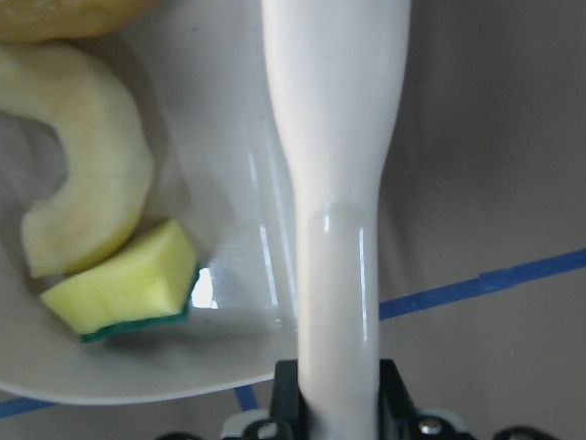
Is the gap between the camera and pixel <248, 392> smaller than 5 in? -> No.
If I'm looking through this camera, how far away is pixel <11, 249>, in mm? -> 243 mm.
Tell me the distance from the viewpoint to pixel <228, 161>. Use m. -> 0.226 m.
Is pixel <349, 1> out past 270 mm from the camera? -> No.
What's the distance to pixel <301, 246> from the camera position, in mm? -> 137 mm.
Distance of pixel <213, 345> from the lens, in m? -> 0.244 m.
